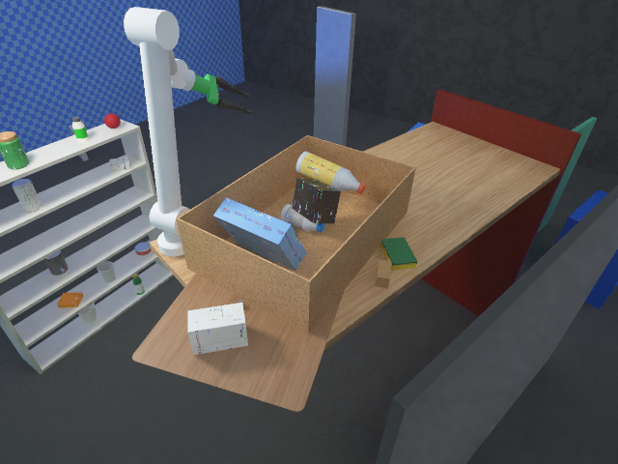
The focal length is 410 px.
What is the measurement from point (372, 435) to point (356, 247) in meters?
1.067

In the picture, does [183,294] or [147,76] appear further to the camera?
[183,294]

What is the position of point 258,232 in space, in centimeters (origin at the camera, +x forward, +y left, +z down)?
(102.4, 12.6, 0.1)

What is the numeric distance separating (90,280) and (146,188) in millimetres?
564

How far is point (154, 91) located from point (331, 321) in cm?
68.4

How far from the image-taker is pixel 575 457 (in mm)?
1668

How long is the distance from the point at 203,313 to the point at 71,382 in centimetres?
140.7

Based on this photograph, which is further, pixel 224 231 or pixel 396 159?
pixel 396 159

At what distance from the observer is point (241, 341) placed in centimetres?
92.3

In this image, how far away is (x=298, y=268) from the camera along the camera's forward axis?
1140mm

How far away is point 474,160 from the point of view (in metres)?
1.666

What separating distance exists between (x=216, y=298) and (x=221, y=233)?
0.227 meters

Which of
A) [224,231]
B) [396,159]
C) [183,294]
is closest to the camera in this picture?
[183,294]

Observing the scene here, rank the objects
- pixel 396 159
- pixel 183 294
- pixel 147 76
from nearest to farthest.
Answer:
pixel 147 76 → pixel 183 294 → pixel 396 159

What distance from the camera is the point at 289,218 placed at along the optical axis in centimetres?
126.2

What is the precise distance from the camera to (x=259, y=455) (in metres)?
1.653

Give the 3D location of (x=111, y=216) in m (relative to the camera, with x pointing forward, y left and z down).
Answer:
(1.965, 0.945, -0.076)

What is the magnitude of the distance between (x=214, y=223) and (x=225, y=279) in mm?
190

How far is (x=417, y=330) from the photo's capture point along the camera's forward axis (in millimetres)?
2167

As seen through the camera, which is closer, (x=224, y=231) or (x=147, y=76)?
(x=147, y=76)

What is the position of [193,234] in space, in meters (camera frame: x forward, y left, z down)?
(1.024, 0.288, 0.006)

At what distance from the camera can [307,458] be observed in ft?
5.404

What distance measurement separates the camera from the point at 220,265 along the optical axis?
3.374ft
